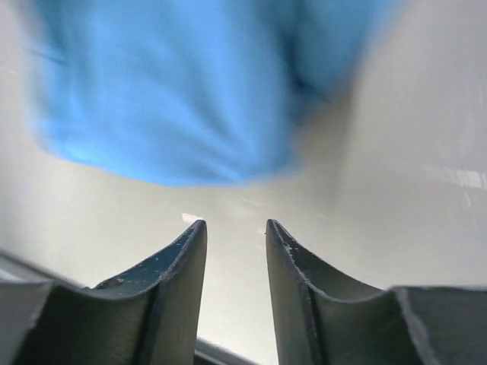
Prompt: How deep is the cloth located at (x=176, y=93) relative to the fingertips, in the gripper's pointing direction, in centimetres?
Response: That'd be 8.9 centimeters.

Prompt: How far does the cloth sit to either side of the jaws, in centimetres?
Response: Just about 3.9 centimeters to the left.

